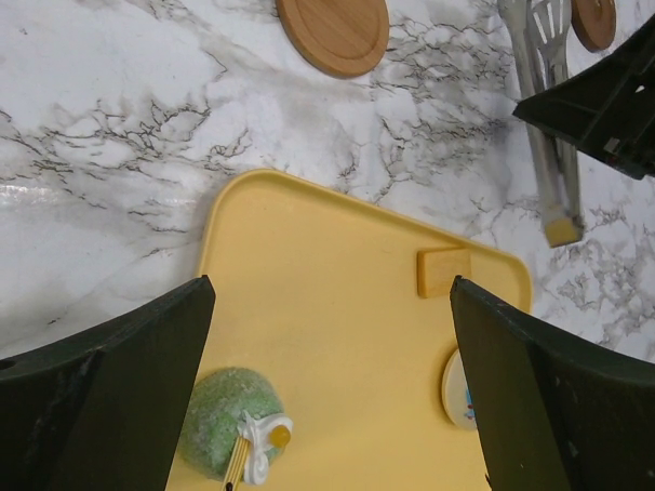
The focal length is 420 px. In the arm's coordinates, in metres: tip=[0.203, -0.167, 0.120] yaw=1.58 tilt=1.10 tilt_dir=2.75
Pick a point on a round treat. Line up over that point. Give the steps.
Round treat: at (231, 390)
Going straight down, the gripper lands at: (221, 284)
Error right in the image ≈ 0.000 m
Error up in the image ≈ -0.053 m
Image right, in the arm's axes = (cos(yaw), sin(yaw)) = (cos(1.58), sin(1.58)) = (-0.009, 1.000)
Image up, in the arm's axes = (-sin(yaw), cos(yaw)) = (-1.000, -0.009)
Move = error right * image right + error up * image up = 0.000 * (-0.009, 1.000) + (-0.053) * (-1.000, -0.009) = (0.053, 0.000) m
Target = tip + move = (0.203, -0.167) + (0.053, 0.000) = (0.256, -0.167) m
Distance to move = sqrt(0.053^2 + 0.000^2) = 0.053 m
Lined up before the move (within 0.02 m)? 0.053 >= 0.02, so no
